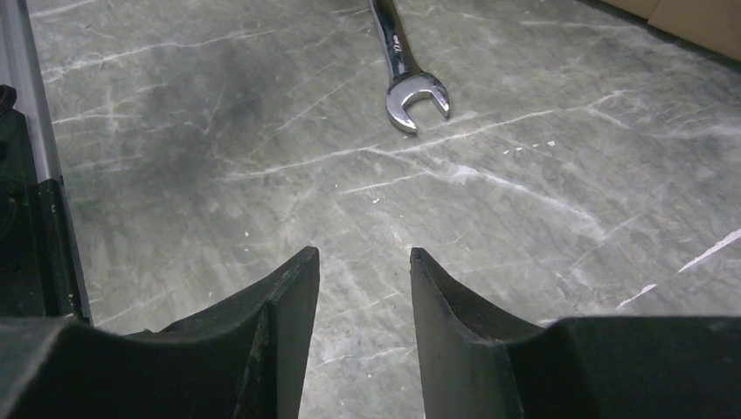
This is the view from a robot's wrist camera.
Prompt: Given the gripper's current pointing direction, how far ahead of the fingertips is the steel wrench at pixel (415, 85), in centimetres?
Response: 15.4

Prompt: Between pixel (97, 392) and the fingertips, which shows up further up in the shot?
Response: the fingertips

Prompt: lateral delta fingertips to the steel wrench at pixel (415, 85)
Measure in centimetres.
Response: 3.2 to the right

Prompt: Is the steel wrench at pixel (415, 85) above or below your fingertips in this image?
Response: above

